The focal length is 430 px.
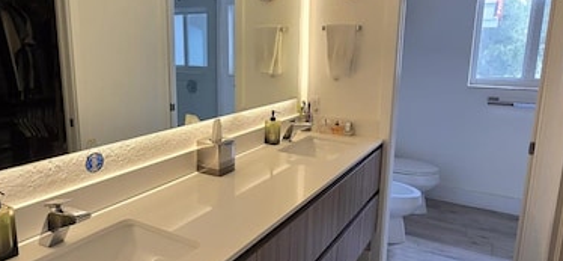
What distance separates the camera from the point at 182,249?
1.21 m

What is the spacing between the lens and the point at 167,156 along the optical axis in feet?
5.56

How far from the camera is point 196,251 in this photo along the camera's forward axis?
3.77 feet

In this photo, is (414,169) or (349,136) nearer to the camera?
(349,136)

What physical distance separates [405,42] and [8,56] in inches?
134

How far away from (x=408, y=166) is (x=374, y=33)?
5.17 feet

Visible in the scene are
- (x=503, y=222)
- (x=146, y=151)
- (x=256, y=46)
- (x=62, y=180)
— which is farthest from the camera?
(x=503, y=222)

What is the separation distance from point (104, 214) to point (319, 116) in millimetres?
1648

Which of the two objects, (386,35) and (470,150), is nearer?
(386,35)

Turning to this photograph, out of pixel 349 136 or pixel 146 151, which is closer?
pixel 146 151

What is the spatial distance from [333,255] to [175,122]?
960 millimetres

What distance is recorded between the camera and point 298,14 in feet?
8.58

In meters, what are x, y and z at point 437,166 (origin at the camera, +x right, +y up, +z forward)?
(1.39, -0.33, 3.96)

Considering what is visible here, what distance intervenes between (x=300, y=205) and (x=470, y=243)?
2.19 metres

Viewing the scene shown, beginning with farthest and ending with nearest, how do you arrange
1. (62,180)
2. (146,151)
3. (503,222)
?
(503,222), (146,151), (62,180)

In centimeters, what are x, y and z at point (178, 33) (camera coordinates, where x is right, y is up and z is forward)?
(-43, 40, 172)

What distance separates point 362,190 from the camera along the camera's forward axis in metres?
2.32

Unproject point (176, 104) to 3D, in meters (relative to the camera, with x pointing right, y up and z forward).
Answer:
(-0.45, 0.11, 1.77)

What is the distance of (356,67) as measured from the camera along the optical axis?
8.38 ft

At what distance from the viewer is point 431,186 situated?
11.8ft

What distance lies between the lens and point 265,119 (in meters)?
2.48

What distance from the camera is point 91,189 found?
133cm

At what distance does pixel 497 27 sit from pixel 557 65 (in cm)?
180
